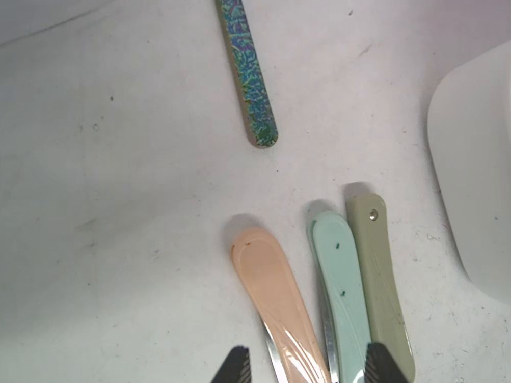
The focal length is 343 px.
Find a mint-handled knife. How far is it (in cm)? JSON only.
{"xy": [340, 296], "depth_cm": 16.8}
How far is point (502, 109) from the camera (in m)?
0.158
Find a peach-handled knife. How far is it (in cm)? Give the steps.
Location: (278, 319)
Opposite edges: (272, 340), (312, 325)
Span in the image = √((312 - 272)² + (340 - 325)²) = 43 px
Actual span ≈ 1.9 cm
Depth = focal length · actual span / span in the image = 343 · 1.9 / 43 = 15.2 cm
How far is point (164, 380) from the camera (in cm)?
13.8
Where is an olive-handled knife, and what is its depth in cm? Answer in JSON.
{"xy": [378, 275], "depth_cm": 17.9}
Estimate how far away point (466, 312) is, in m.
0.219
